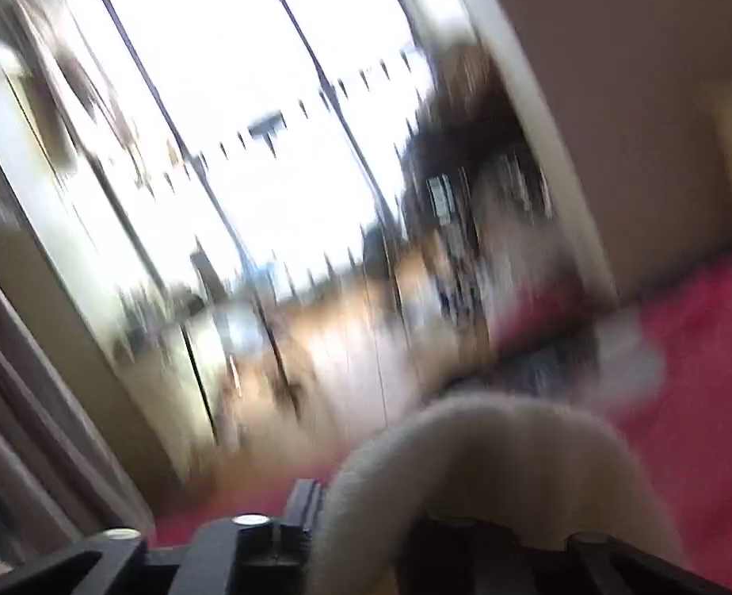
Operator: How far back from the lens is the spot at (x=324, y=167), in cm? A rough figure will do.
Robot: 316 cm
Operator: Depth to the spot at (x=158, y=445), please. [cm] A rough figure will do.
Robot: 199 cm
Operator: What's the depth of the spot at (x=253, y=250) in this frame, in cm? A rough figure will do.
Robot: 324 cm
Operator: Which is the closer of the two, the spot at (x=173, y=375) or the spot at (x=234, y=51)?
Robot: the spot at (x=173, y=375)
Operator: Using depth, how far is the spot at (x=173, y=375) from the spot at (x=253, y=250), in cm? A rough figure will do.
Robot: 110 cm
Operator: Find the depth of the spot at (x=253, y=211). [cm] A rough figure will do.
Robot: 322 cm
